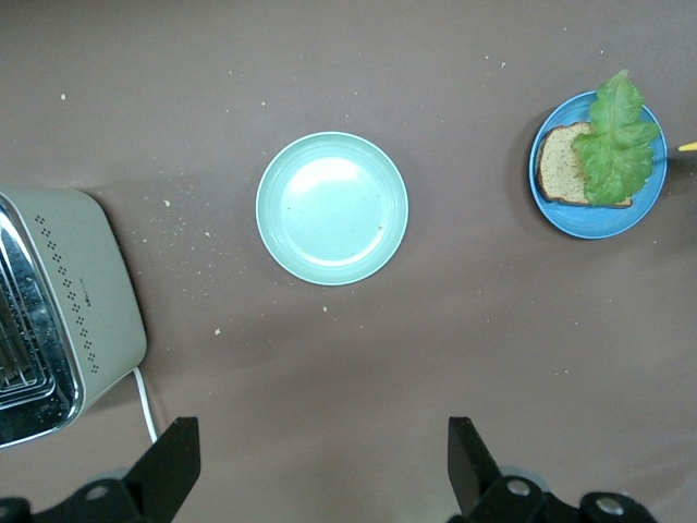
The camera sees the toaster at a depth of 40.8 cm.
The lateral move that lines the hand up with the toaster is 26.4 cm left.
